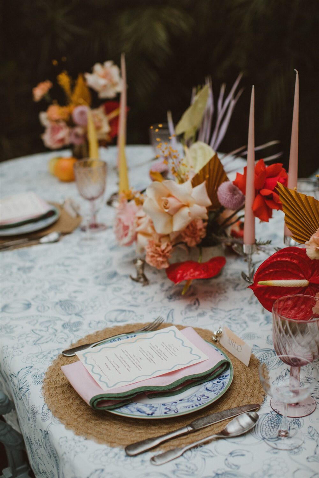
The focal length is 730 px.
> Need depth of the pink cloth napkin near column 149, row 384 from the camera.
Approximately 1.27 metres.
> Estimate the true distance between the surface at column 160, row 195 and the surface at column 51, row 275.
Approximately 0.38 metres.
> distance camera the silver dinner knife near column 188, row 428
Approximately 1.18 metres.
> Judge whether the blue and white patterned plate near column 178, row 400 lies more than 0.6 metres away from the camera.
Yes.
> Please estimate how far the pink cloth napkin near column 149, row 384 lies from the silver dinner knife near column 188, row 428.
Approximately 0.12 metres.
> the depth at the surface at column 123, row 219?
Approximately 1.74 metres.
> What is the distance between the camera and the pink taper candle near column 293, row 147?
Approximately 1.46 metres.
